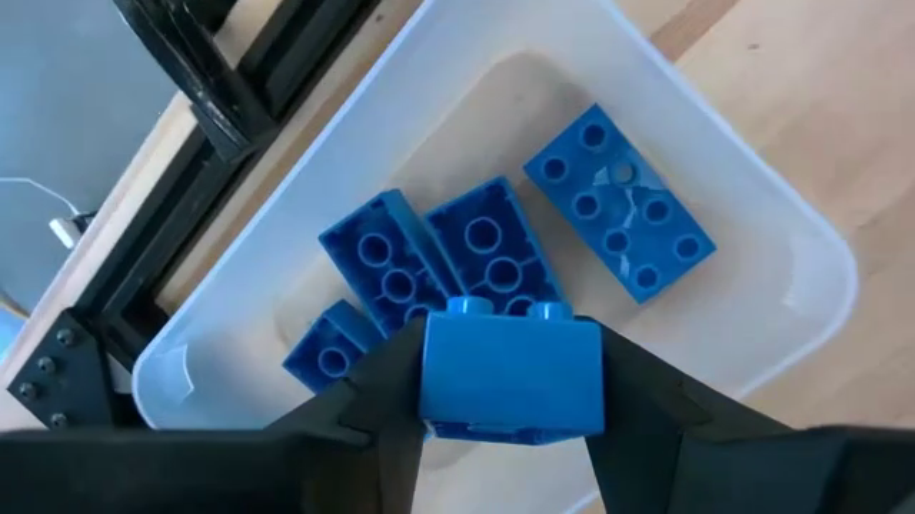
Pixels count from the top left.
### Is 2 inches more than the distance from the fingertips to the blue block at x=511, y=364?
yes

